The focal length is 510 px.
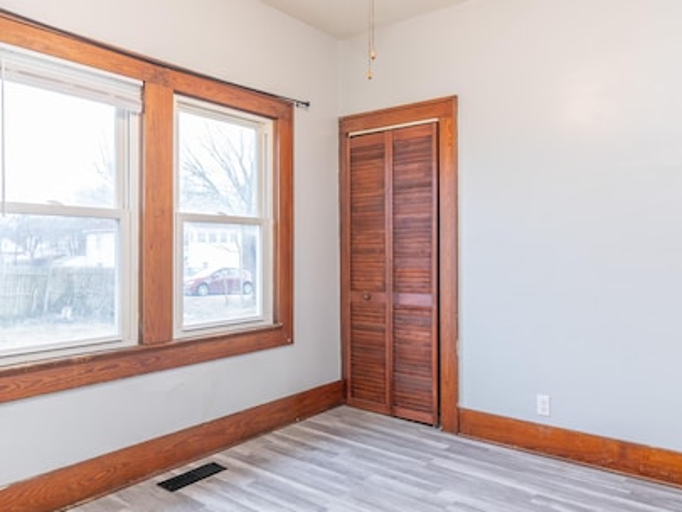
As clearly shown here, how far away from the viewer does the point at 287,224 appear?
12.0ft

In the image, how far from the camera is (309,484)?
2.71 m

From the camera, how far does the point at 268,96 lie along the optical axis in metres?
3.52

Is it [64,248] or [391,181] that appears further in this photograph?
[391,181]

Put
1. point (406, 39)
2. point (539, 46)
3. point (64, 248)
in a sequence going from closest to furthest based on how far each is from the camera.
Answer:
1. point (64, 248)
2. point (539, 46)
3. point (406, 39)

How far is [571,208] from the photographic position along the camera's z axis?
296 cm

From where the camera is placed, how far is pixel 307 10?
358cm

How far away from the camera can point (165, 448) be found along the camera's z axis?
2.93 metres

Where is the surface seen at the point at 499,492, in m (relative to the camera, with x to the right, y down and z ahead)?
(0.82, 1.21, 2.57)

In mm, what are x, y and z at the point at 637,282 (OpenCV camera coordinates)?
(1647, 144, 2736)

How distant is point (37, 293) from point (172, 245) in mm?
720

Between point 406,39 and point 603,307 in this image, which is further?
point 406,39

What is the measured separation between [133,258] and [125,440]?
3.18 ft

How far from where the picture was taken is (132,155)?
281 centimetres

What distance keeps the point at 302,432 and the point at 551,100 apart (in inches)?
106

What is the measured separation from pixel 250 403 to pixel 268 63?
91.5 inches

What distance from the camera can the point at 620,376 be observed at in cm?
279

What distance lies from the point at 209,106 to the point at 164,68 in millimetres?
361

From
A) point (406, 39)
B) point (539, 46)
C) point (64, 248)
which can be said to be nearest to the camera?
point (64, 248)

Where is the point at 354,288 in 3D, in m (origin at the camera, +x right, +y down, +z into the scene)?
(0.11, 0.26, 3.99)

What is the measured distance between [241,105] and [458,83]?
147 cm

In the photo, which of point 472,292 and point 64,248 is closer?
point 64,248

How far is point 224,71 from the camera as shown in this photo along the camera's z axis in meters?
3.26
